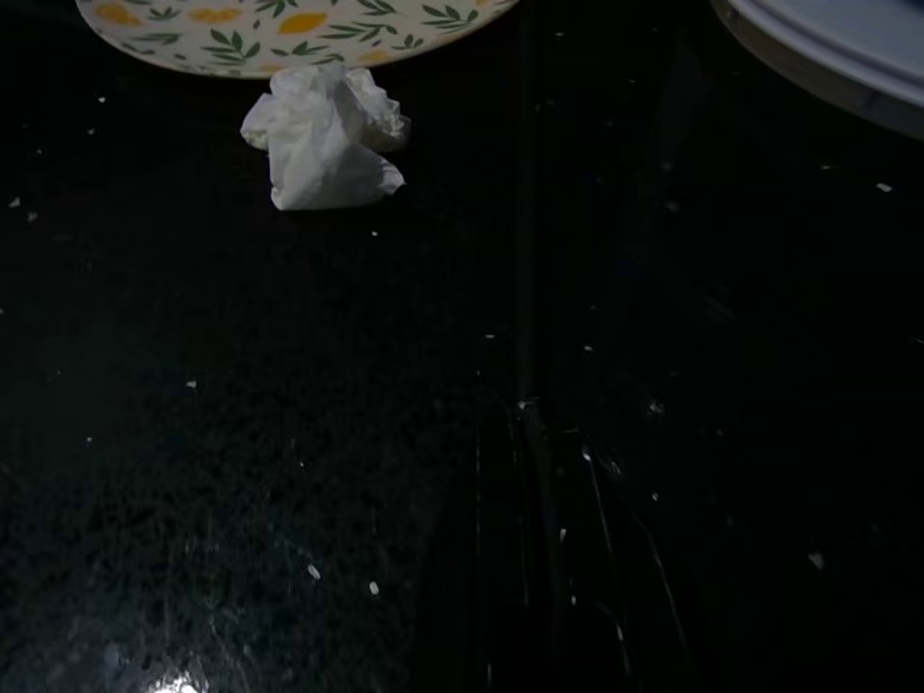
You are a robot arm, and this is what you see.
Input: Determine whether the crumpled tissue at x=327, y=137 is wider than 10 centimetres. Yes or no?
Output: No.
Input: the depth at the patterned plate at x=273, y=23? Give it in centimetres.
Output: 23.5
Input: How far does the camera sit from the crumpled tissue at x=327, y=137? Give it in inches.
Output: 6.4
